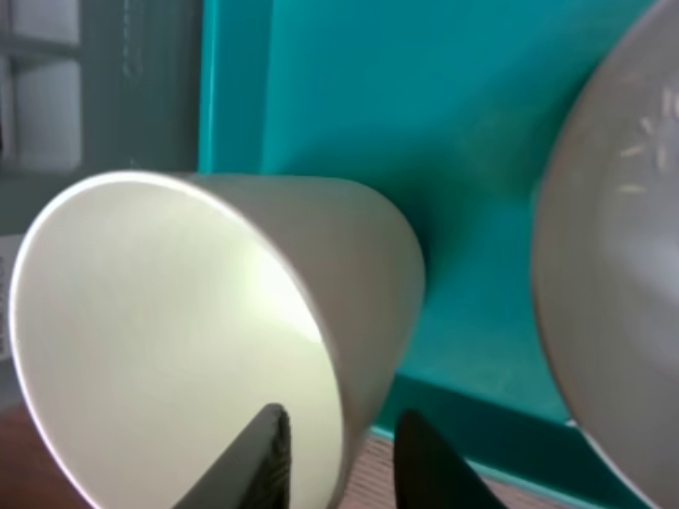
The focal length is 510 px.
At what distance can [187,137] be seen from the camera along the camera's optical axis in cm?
16.6

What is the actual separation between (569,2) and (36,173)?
0.462 ft

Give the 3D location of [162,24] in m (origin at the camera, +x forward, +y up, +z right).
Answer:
(0.148, 0.068, -0.052)

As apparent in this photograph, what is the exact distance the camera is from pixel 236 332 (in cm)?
15.0

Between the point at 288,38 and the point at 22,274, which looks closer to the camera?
the point at 22,274

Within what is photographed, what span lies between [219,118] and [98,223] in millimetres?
66

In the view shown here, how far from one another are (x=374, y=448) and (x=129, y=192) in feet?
0.421

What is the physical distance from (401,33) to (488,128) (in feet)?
0.119

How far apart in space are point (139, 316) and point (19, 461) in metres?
0.222

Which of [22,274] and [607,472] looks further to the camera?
[607,472]

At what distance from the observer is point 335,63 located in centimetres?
15.3

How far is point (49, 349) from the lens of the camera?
110mm

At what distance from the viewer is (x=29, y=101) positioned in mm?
128

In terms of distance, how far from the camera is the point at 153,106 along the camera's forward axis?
152 millimetres

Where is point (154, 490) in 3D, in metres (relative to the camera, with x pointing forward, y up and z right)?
(0.117, -0.054, -0.042)

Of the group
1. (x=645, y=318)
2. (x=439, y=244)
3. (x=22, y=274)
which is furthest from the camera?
(x=439, y=244)

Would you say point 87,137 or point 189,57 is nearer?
point 87,137

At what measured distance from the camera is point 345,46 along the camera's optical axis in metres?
0.151

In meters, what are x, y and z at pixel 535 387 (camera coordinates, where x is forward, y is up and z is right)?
(0.150, -0.039, 0.057)

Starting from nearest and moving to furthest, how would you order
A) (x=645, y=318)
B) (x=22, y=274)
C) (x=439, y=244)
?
(x=22, y=274) < (x=645, y=318) < (x=439, y=244)

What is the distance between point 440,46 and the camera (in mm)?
139

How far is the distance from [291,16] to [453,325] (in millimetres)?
107

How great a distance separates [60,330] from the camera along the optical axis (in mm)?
112
